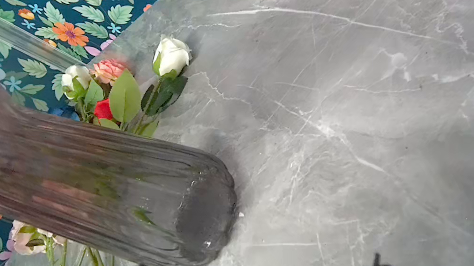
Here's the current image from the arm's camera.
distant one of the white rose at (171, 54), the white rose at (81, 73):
The white rose at (81, 73)
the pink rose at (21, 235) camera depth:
50.6 cm
